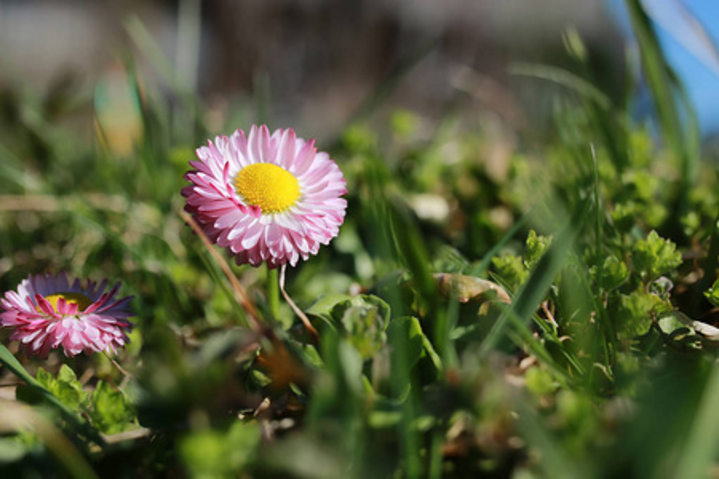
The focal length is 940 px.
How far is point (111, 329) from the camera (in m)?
0.153
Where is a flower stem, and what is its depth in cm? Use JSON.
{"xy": [274, 292], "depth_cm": 15.9}
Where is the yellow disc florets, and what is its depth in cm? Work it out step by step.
Location: (267, 187)
Endpoints: (235, 178), (299, 195)
Span in pixels = sqrt((299 - 235)^2 + (195 - 178)^2) = 66 px
Actual span: about 1.1 cm
Distance from the camera = focal length * actual span / span in pixels = 940 * 1.1 / 66 = 15.7 cm
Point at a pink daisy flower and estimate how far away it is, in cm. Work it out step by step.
Location: (266, 195)
Endpoints: (186, 178), (344, 214)
Span in pixels = sqrt((344 - 186)^2 + (214 - 178)^2) = 162 px
Actual span: about 2.6 cm
Distance from the camera = focal length * actual span / span in pixels = 940 * 2.6 / 162 = 15.1 cm
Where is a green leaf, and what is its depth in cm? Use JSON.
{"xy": [363, 323], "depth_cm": 13.3}
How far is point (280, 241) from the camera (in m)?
0.147
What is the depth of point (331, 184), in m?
0.159
